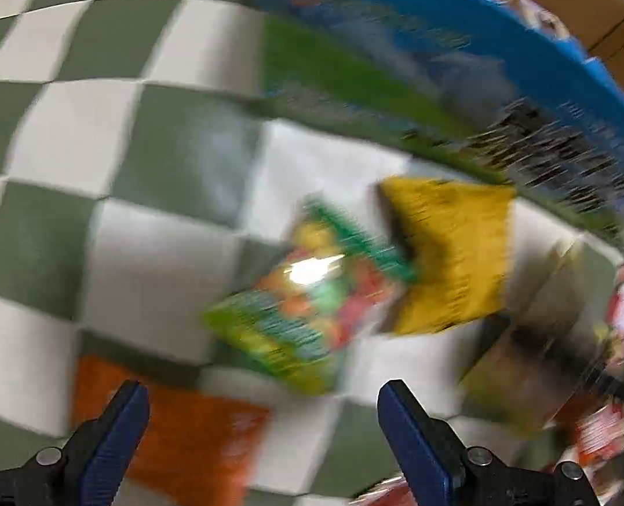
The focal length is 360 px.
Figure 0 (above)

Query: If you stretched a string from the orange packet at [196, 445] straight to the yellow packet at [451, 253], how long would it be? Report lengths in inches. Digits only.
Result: 6.4
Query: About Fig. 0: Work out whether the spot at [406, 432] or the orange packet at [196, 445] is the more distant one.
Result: orange packet at [196, 445]
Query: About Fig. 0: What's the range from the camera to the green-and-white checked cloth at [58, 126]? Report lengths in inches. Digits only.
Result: 6.3
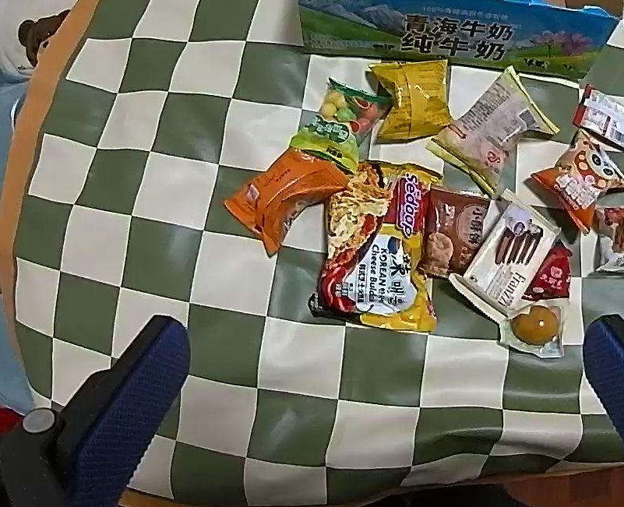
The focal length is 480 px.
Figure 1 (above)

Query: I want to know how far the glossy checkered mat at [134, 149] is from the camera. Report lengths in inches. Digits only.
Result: 19.7
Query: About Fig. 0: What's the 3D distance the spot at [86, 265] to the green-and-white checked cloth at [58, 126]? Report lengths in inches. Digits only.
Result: 3.5
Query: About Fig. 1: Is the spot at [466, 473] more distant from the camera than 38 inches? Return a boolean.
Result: false
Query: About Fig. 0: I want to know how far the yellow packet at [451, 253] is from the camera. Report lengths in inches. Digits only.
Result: 6.4
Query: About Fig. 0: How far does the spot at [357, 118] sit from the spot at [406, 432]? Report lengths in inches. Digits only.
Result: 5.8
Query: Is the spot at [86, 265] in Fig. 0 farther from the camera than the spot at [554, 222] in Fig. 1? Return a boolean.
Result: false
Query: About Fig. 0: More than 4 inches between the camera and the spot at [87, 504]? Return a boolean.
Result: false
